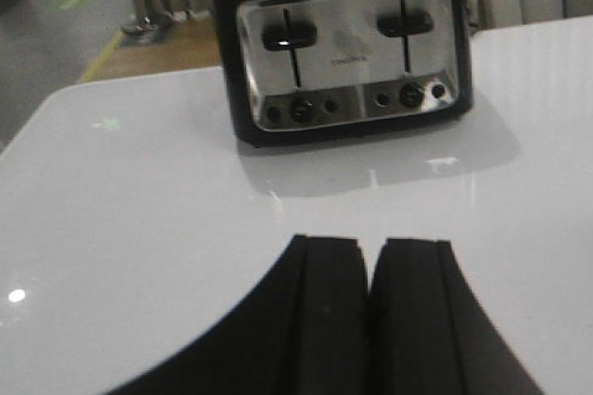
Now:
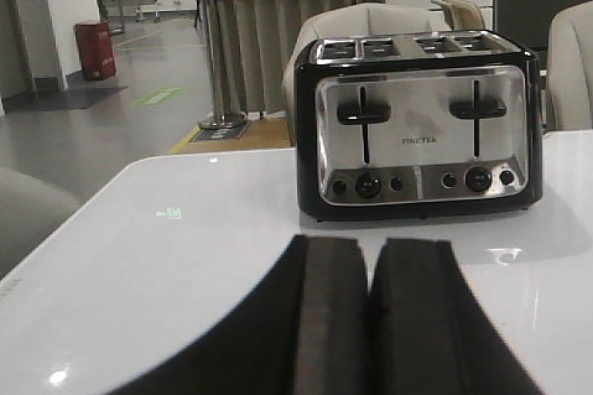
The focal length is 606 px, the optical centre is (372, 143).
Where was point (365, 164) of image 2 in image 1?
[297, 88]
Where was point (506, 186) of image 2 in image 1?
[439, 100]
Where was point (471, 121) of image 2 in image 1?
[399, 38]
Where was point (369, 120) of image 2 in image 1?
[296, 45]
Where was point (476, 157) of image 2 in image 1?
[407, 73]
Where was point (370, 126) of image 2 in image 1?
[298, 50]
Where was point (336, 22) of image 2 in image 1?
out of view
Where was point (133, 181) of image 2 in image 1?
[56, 115]
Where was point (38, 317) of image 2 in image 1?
out of view
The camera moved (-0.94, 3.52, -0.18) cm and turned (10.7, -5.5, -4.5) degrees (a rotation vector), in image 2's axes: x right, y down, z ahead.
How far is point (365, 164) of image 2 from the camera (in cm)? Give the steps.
In image 1: (297, 88)
Lens distortion: small
Without the rotation = (297, 88) rotated by (-10.7, 5.5, 4.5) degrees = (356, 198)
Shift in y = 198 - 164 = 34 px
Pixels from centre = 198 - 143 = 55 px
Depth = (focal length * move down - pixels from centre * move ahead) / shift = (606 * 3.52 - 55 * (-0.18)) / 34 = (2133.12 - (-9.9)) / 34 = 2143.02 / 34 = 63.0 cm
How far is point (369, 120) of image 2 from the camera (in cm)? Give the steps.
In image 1: (296, 45)
Lens distortion: small
Without the rotation = (296, 45) rotated by (-10.7, 5.5, 4.5) degrees = (359, 156)
Shift in y = 156 - 120 = 36 px
Pixels from centre = 156 - 143 = 13 px
Depth = (focal length * move down - pixels from centre * move ahead) / shift = (606 * 3.52 - 13 * (-0.18)) / 36 = (2133.12 - (-2.34)) / 36 = 2135.46 / 36 = 59.3 cm
